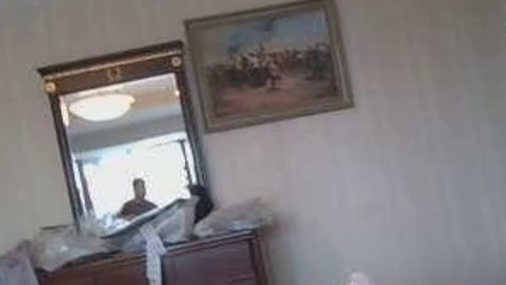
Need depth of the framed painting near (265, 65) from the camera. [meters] Maybe 3.578 m.
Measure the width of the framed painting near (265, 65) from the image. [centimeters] Somewhere near 80.1 cm.
